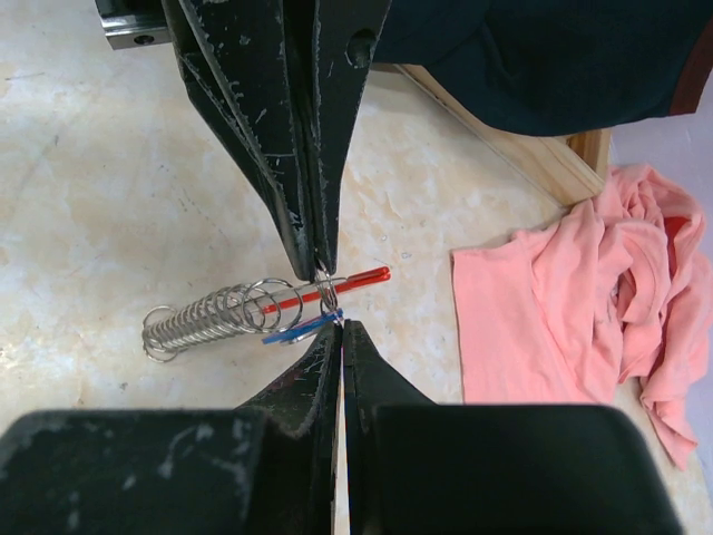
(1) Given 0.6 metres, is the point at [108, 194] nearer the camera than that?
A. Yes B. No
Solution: A
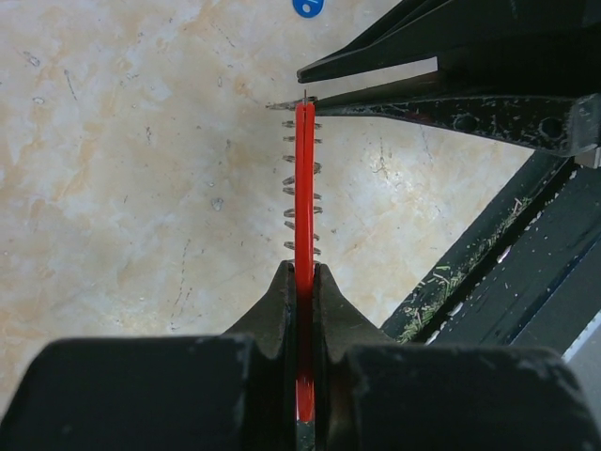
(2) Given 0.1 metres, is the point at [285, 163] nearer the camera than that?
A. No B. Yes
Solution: A
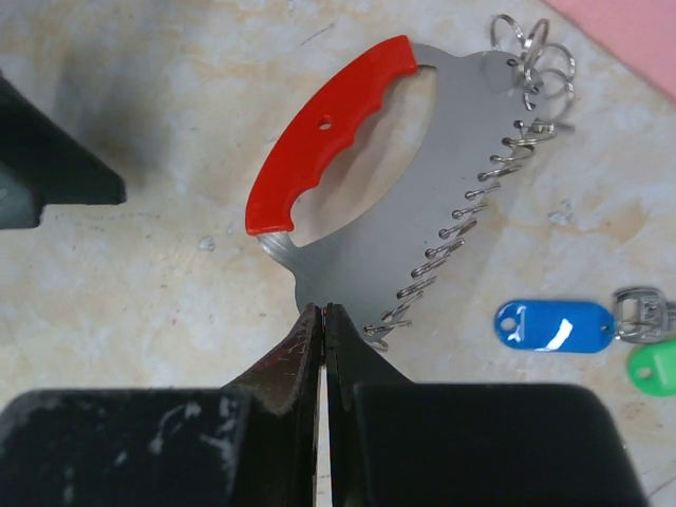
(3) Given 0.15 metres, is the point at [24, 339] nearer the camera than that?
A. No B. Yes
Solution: A
